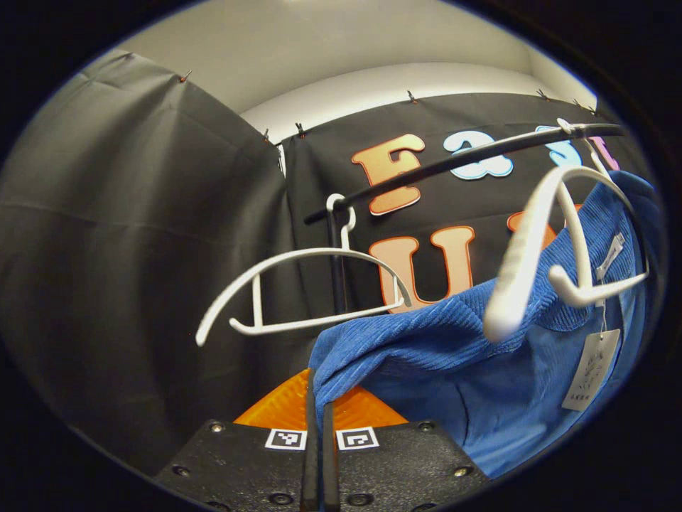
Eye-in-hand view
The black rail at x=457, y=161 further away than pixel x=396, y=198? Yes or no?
No.

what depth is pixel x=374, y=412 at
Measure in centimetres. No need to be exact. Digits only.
8

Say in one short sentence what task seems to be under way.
The gripper seems to be handling clothing at a rack, perhaps to put it on a hanger or take it off.

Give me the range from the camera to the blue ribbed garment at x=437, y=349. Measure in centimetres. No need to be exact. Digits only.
12

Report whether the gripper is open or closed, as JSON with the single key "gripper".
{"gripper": "closed"}

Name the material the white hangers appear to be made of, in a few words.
White plastic

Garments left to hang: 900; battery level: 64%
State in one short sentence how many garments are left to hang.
There are 900 garments left to hang.

